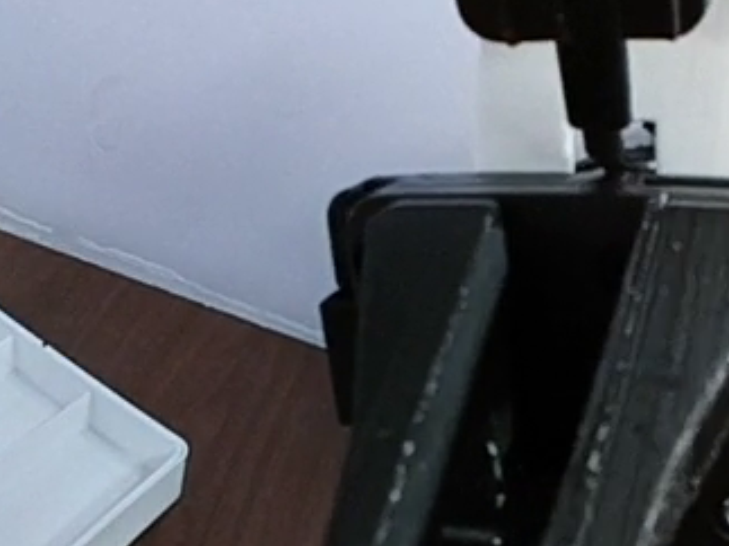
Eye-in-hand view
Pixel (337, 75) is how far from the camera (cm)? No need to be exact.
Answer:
60 cm.
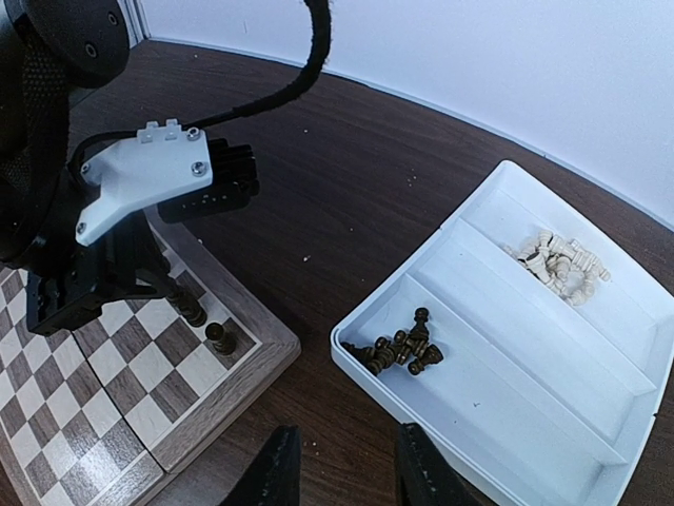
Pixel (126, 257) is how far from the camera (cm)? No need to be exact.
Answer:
16 cm.
